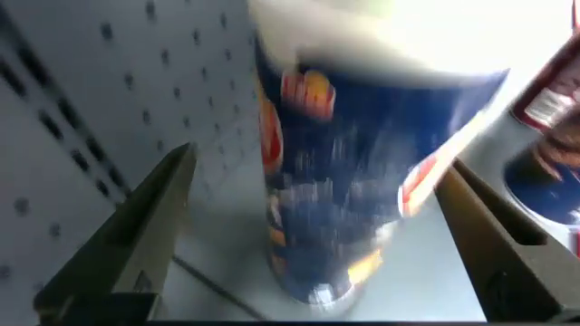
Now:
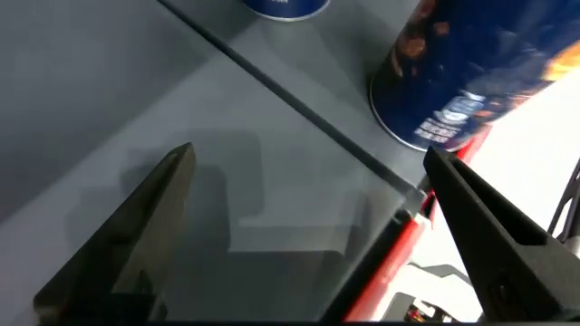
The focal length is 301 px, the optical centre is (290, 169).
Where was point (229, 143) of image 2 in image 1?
out of view
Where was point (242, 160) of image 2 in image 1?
out of view
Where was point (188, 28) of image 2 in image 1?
out of view
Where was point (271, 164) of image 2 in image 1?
out of view
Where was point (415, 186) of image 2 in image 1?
out of view
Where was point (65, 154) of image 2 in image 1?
out of view
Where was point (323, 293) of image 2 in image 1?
out of view
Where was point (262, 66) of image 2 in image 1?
out of view
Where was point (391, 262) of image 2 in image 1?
out of view
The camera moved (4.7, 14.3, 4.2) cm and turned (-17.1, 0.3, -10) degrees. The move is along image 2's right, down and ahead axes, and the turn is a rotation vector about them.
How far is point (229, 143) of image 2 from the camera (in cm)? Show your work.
Same point in image 1: out of view, so can't triangulate
Estimated depth ~ 15.7 cm
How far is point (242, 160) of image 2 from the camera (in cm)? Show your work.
Same point in image 1: out of view, so can't triangulate
Estimated depth ~ 15.5 cm
